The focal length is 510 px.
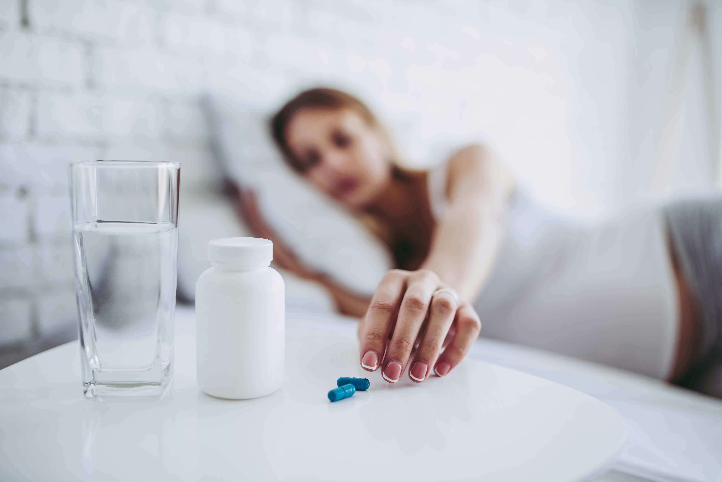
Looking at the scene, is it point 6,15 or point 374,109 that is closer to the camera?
point 6,15

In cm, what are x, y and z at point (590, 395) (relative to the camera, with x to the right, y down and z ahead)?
(23, 16, 52)

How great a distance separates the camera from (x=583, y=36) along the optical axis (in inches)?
90.9

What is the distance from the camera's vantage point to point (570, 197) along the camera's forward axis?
2.45 m

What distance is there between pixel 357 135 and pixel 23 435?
3.23 ft

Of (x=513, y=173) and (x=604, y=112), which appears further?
(x=604, y=112)

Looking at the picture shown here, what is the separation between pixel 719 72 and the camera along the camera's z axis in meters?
2.23

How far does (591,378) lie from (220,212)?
2.56ft

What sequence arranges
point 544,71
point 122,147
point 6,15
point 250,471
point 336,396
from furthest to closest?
point 544,71, point 122,147, point 6,15, point 336,396, point 250,471

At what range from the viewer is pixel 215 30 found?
3.92ft

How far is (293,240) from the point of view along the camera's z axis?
1.06 m

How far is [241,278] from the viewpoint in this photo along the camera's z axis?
378mm

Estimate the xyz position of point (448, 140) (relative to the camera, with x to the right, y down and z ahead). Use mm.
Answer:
(304, -350, 1773)

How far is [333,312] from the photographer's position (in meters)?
0.99

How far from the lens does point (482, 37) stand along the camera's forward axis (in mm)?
1859

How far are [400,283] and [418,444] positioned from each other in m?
0.21

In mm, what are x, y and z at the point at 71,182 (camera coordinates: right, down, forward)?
(-213, -43, 373)

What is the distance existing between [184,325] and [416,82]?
1.30m

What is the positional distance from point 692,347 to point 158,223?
901 millimetres

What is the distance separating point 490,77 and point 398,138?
2.53 ft

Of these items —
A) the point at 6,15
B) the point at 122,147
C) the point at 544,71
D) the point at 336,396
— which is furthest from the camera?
the point at 544,71

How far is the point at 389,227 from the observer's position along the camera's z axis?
1199 millimetres

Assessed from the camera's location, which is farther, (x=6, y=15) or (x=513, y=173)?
(x=513, y=173)
